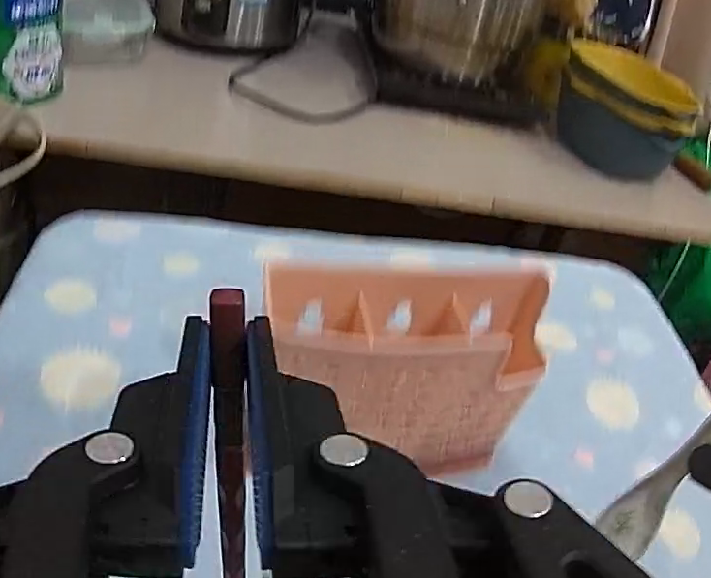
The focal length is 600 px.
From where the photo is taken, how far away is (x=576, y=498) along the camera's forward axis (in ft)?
1.401

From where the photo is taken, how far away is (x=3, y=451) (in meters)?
0.349

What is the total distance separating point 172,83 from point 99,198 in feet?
0.639

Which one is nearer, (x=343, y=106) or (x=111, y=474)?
(x=111, y=474)

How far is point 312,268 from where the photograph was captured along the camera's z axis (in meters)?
0.355

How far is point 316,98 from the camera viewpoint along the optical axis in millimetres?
804

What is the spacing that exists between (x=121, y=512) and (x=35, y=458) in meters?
0.351

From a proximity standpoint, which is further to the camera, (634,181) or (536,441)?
(634,181)

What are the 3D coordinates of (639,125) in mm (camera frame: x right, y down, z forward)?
(411, -206, 753)

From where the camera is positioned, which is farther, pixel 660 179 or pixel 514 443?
pixel 660 179

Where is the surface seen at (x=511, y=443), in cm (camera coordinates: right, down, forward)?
(12.9, 12.6, 46.0)

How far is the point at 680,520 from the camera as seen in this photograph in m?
0.421

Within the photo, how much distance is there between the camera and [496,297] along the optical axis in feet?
1.313

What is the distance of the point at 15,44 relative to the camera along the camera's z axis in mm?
557

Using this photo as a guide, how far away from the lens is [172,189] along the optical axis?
2.421 ft

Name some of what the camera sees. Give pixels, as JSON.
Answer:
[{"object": "chopstick", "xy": [229, 478]}]

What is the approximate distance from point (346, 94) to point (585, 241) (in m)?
0.417

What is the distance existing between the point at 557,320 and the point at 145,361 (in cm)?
39.9
